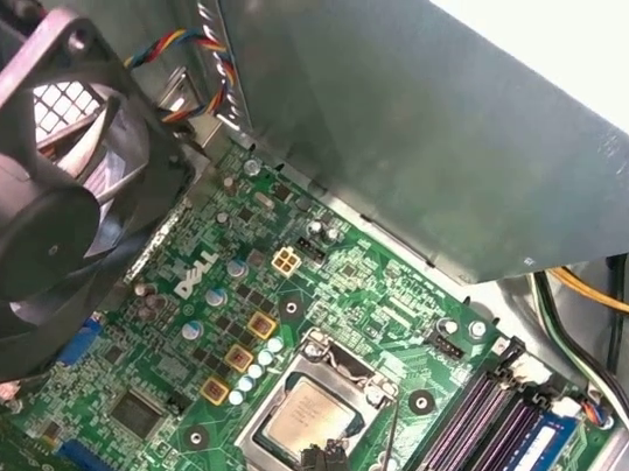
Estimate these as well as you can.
<question>Which is further off, the green motherboard at x=260, y=280 or the fan?</question>
<answer>The more distant is the green motherboard.</answer>
<question>how far is the fan at x=33, y=236 from the chip at x=133, y=413 in real life
No need to be exact.</question>
<answer>Close to 12 cm.</answer>
<question>Could you tell me the width of the chip at x=133, y=413? No need to be exact.</question>
<answer>Just about 2 cm.</answer>
